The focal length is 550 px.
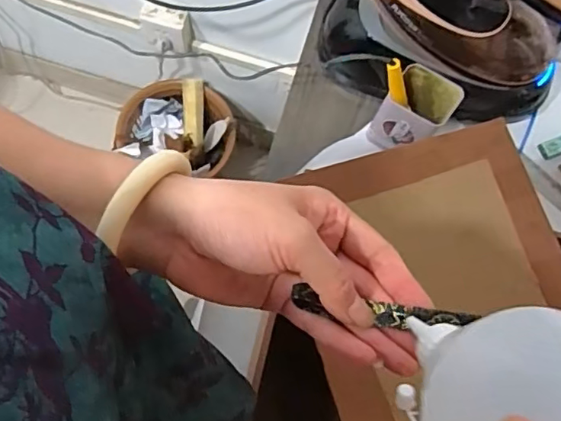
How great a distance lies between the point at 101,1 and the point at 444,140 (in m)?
0.82

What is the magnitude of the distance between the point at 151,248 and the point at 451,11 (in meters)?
0.52

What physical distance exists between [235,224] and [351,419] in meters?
0.27

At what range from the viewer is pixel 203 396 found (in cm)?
35.1

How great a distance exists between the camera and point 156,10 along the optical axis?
3.357 ft

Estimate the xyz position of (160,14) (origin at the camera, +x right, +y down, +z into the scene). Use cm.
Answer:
(-22.6, -36.6, 102.6)

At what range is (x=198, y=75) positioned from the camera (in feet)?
4.12

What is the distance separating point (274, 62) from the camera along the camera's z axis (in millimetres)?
1134

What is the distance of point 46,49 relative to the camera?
52.07 inches

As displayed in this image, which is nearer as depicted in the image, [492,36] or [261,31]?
[492,36]

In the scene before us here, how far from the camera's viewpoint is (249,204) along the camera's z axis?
0.27m

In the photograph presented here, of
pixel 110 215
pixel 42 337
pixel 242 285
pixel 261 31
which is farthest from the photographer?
pixel 261 31

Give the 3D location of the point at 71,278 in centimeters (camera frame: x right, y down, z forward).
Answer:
(-9.0, 2.9, 22.7)

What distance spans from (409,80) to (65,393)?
58.8 centimetres

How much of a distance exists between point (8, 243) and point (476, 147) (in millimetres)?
443

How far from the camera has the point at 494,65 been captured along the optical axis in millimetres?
707

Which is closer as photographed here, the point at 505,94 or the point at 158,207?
the point at 158,207

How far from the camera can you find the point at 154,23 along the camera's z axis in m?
1.04

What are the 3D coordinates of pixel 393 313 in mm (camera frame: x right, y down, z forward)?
(58, 53, 288)

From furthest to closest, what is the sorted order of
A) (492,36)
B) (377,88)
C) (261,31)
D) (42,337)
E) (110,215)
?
(261,31)
(377,88)
(492,36)
(110,215)
(42,337)

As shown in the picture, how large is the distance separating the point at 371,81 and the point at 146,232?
545mm

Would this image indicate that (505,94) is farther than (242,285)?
Yes

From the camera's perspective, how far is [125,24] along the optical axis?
3.714 feet
